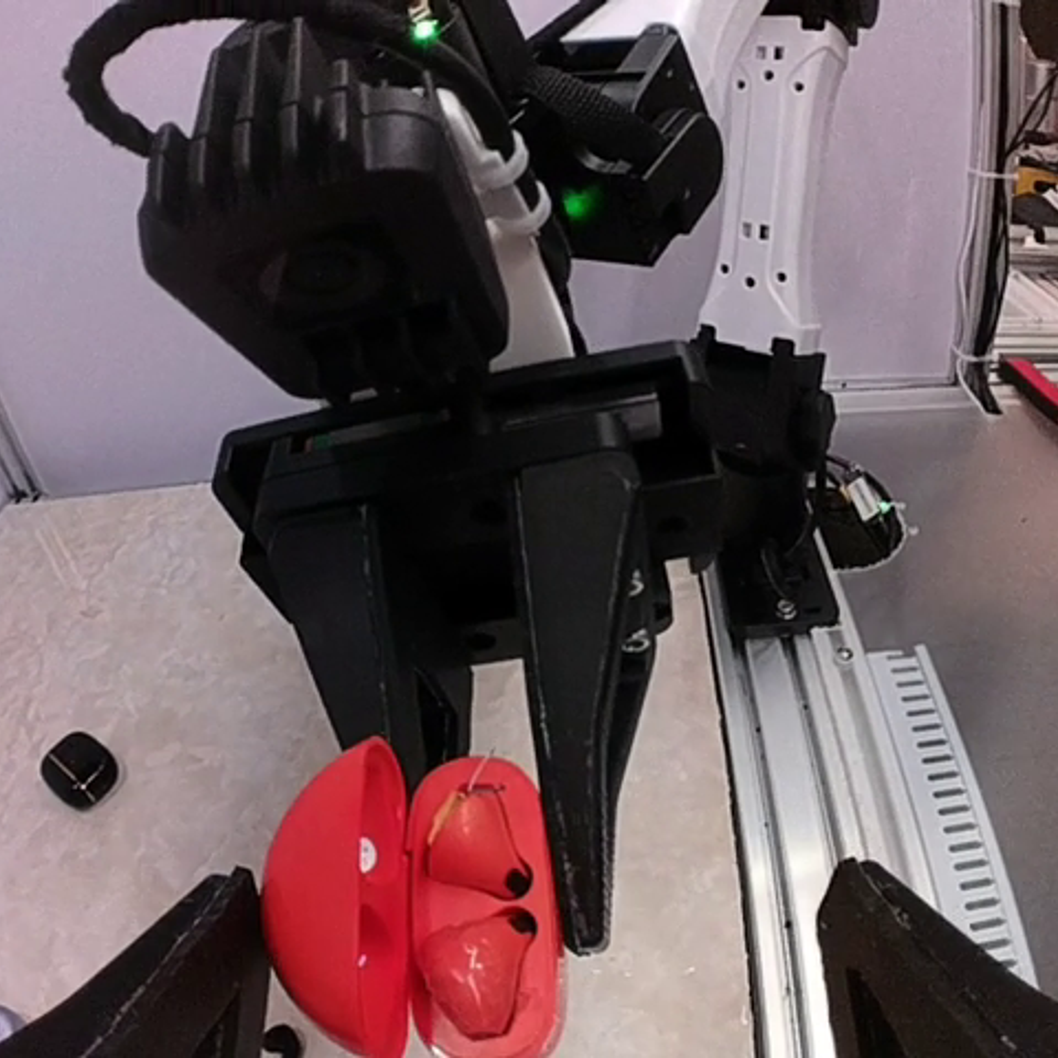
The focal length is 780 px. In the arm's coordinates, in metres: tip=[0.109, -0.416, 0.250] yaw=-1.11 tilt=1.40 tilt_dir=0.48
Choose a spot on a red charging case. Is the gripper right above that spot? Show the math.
Red charging case: pixel (349, 898)
Spot straight below the gripper: (543, 923)
Gap right in the image: about -0.023 m
Gap up in the image: about -0.002 m
Image right, in the arm's axes = (cos(yaw), sin(yaw)) = (cos(-1.11), sin(-1.11)) = (0.445, -0.896)
Image up, in the arm's axes = (-sin(yaw), cos(yaw)) = (0.896, 0.445)
Move = gap right * image right + gap up * image up = -0.023 * (0.445, -0.896) + (-0.002) * (0.896, 0.445) = (-0.012, 0.020) m
Target = tip + move = (0.109, -0.416) + (-0.012, 0.020) = (0.097, -0.396) m
Distance to move = sqrt((-0.012)^2 + 0.020^2) = 0.023 m
Lined up (within 0.02 m)? 0.023 >= 0.02, so no
